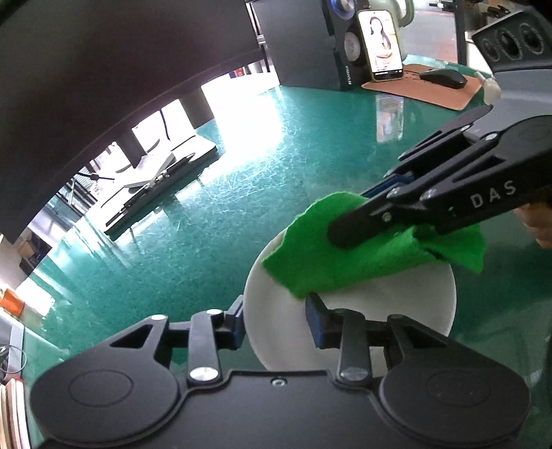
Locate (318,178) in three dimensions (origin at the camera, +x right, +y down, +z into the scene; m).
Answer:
(0.042, -0.067, 0.278)

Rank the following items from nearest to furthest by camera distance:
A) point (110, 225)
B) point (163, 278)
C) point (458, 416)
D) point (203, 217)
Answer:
point (458, 416) → point (163, 278) → point (203, 217) → point (110, 225)

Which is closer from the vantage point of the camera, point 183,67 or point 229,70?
point 183,67

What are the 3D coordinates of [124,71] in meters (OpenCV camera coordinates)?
(-0.221, -0.238, 0.255)

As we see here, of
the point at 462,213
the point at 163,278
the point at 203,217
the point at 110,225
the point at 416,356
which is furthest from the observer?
the point at 110,225

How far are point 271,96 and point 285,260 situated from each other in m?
0.495

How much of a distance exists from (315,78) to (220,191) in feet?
1.144

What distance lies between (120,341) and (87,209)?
95.45 inches

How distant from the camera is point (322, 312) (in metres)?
0.110

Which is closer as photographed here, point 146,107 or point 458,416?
point 458,416

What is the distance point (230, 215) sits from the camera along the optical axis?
0.279 meters

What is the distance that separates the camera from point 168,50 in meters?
0.277

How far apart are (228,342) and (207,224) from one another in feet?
0.635

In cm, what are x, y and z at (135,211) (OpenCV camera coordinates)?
(-22.2, -4.2, 34.8)

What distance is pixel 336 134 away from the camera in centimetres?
33.2

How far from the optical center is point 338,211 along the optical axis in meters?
0.152

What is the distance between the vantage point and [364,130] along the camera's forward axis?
0.323 metres

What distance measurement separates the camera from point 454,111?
0.306 metres

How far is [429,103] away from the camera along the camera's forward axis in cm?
33.8

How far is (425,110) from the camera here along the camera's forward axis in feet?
1.069

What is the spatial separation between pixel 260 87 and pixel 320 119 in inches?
13.81

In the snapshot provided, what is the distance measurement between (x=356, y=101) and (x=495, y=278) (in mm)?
366

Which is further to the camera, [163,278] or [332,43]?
[332,43]
